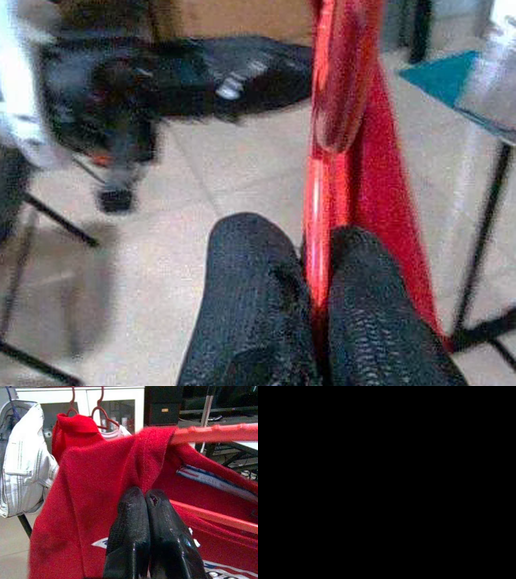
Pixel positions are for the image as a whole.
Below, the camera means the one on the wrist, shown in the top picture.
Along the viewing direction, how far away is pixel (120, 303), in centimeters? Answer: Roughly 115.9 centimeters.
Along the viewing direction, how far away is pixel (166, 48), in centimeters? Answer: Roughly 21.2 centimeters.
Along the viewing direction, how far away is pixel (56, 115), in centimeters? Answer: Roughly 20.2 centimeters.
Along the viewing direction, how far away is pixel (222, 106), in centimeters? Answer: Roughly 20.8 centimeters.
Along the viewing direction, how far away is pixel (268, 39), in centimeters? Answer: Roughly 21.6 centimeters.
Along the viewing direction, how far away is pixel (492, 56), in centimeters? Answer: Roughly 55.2 centimeters.
